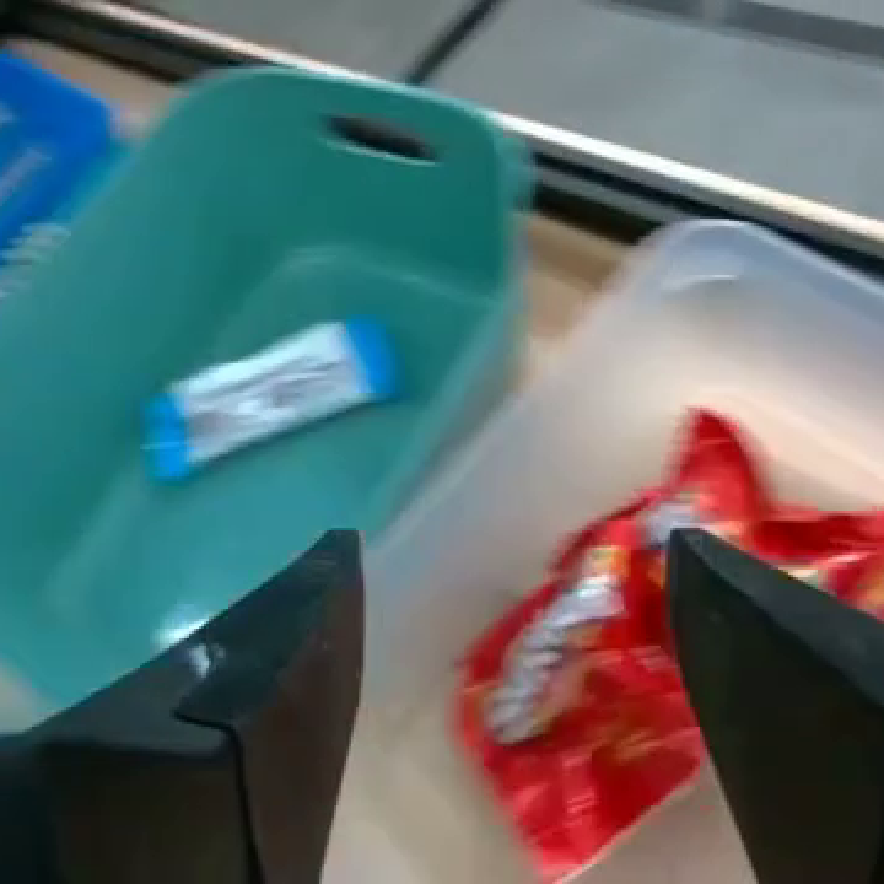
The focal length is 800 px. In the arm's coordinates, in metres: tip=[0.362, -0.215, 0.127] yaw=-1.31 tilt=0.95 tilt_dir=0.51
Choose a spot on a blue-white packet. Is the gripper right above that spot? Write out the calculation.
Blue-white packet: pixel (276, 391)
Where the gripper would land: (636, 725)
Gap right in the picture: about -0.111 m
Gap up in the picture: about 0.119 m
Picture right, in the arm's axes = (cos(yaw), sin(yaw)) = (cos(-1.31), sin(-1.31)) = (0.258, -0.966)
Picture up, in the arm's axes = (-sin(yaw), cos(yaw)) = (0.966, 0.258)
Move = gap right * picture right + gap up * picture up = -0.111 * (0.258, -0.966) + 0.119 * (0.966, 0.258) = (0.086, 0.138) m
New position = tip + move = (0.362, -0.215) + (0.086, 0.138) = (0.448, -0.077) m
Length of the move = sqrt(0.086^2 + 0.138^2) = 0.163 m
Lined up (within 0.02 m)? 0.163 >= 0.02, so no
